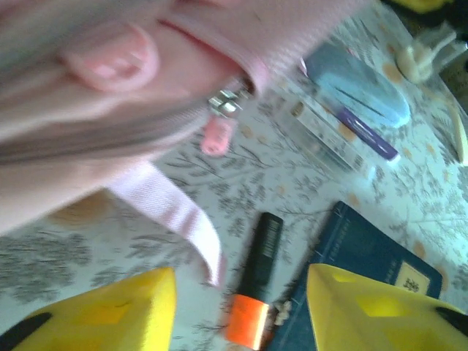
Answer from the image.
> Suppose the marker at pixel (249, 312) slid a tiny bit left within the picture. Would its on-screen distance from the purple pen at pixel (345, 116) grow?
yes
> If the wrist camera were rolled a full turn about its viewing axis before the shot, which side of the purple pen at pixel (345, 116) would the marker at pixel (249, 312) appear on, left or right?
left
